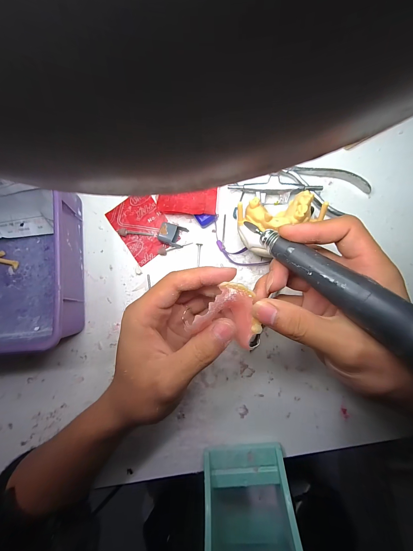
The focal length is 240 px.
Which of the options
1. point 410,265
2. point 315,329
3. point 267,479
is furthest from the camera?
point 410,265

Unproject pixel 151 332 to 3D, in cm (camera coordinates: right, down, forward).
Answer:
(-3.9, 4.0, 16.6)

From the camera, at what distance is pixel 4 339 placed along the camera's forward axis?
273 millimetres

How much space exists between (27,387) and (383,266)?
1.201 ft

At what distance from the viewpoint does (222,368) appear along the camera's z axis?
0.834ft

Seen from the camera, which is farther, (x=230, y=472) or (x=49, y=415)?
(x=49, y=415)

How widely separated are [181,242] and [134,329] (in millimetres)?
140

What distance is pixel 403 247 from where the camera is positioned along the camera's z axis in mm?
262

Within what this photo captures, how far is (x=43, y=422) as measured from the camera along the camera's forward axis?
265mm

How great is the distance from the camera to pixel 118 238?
28.9 cm

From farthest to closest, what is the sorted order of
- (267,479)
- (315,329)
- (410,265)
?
(410,265) > (267,479) > (315,329)

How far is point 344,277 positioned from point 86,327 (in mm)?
267

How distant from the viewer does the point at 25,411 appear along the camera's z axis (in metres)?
0.267

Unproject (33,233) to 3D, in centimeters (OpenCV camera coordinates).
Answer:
(-21.4, -5.2, 29.0)

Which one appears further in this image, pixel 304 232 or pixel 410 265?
pixel 410 265

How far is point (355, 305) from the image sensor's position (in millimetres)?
132

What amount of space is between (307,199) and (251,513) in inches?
13.52

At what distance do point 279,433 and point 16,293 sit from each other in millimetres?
336

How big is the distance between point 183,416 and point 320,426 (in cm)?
14.1

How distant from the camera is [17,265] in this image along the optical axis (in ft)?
0.943

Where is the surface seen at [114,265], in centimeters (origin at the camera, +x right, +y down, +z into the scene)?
(-11.2, -1.2, 28.5)

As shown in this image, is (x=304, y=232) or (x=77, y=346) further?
(x=77, y=346)

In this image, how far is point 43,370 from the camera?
0.896 feet
